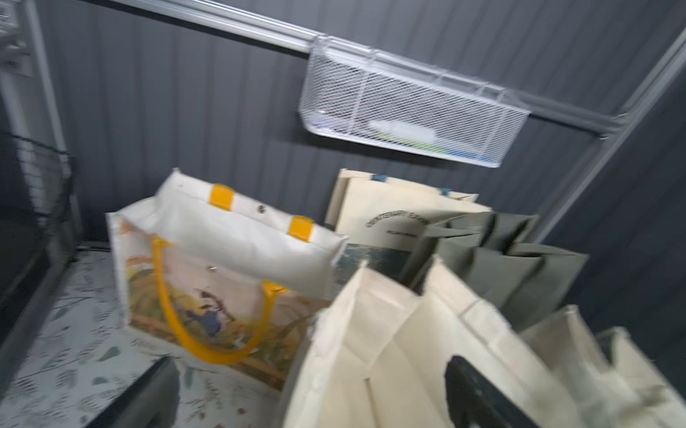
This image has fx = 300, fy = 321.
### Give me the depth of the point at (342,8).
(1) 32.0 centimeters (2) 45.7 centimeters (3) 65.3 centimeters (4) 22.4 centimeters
2

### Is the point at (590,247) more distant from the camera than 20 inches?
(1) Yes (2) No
1

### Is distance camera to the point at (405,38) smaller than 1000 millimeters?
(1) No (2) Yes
2

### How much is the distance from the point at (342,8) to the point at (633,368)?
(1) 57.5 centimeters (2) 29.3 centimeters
1

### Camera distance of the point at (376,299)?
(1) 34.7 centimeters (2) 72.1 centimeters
1

